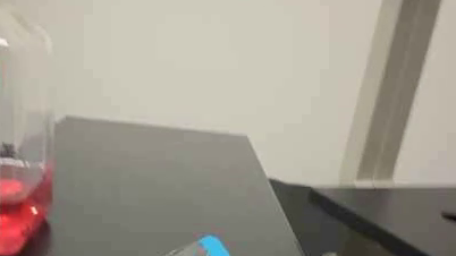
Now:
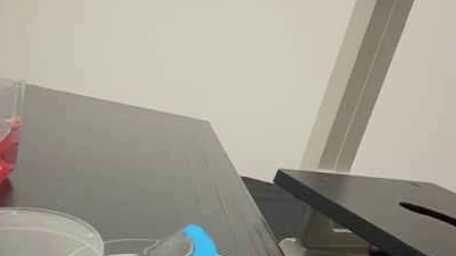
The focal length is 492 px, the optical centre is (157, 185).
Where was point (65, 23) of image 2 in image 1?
[103, 48]
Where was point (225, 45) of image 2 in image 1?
[263, 53]
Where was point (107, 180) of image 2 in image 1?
[139, 212]
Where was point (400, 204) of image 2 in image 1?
[443, 216]
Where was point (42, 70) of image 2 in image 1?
[85, 96]
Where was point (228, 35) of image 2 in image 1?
[265, 42]
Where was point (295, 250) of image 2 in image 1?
out of view
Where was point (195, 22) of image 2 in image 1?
[231, 33]
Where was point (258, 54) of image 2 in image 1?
[297, 58]
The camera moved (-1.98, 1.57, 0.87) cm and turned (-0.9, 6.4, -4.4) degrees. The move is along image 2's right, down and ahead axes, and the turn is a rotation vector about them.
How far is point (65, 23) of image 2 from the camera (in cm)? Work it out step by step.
Same point in image 1: (103, 48)
Lens distortion: small
Corrected for the turn = (103, 48) rotated by (0.9, -6.4, 4.4) degrees = (57, 31)
Disparity in x = 57 - 65 = -8 px, too small to triangulate
Depth ≈ 112.5 cm
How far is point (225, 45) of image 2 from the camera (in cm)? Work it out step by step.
Same point in image 1: (263, 53)
Lens distortion: small
Corrected for the turn = (263, 53) rotated by (0.9, -6.4, 4.4) degrees = (217, 54)
Disparity in y = 54 - 45 = 9 px, too small to triangulate
Depth ≈ 114.6 cm
